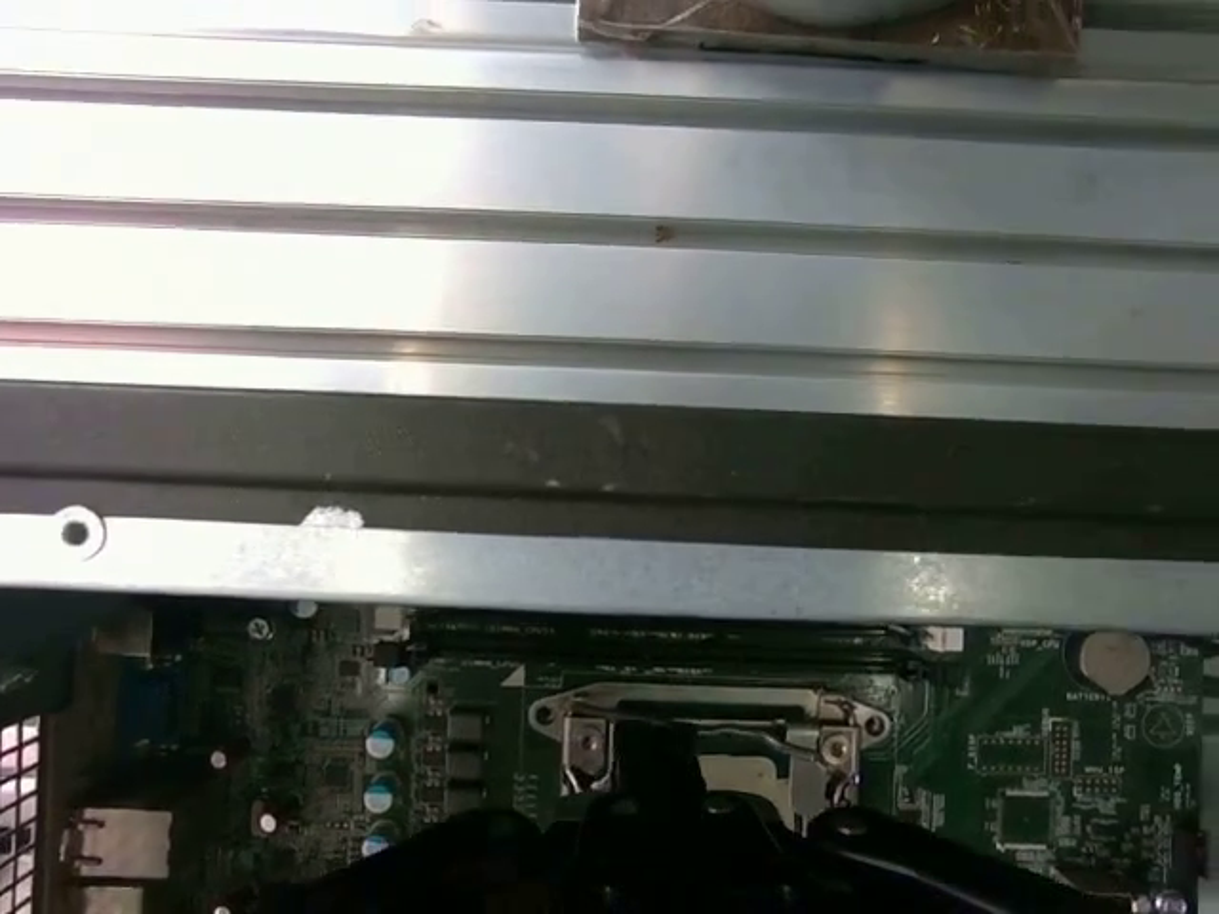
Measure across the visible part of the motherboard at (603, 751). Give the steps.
Real size ~ 30.3 cm
Endpoints: (123, 760), (1201, 741)
Size in the image = sqrt((1201 - 123)**2 + (760 - 741)**2) = 1078 px
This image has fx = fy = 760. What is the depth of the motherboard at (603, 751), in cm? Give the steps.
Distance = focal length * real size / size in the image = 760 * 30.3 / 1078 = 21.4 cm
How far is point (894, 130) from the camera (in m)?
0.243
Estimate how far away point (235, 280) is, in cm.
23.9
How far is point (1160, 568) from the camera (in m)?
0.067
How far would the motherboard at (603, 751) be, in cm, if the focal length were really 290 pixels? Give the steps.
Distance = focal length * real size / size in the image = 290 * 30.3 / 1078 = 8.2 cm
